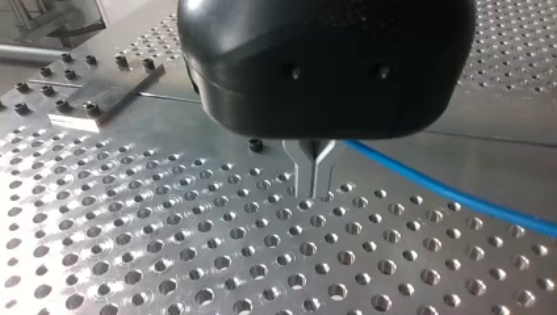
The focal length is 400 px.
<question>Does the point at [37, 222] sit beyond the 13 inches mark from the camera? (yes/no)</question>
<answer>no</answer>
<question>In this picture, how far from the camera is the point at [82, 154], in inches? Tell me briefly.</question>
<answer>Somewhere near 11.2 inches.</answer>
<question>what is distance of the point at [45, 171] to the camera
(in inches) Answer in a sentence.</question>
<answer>It's about 10.7 inches away.</answer>
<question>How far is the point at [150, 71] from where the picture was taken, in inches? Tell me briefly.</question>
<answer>Somewhere near 14.4 inches.</answer>
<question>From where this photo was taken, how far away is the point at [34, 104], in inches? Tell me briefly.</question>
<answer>Depth: 13.5 inches.</answer>
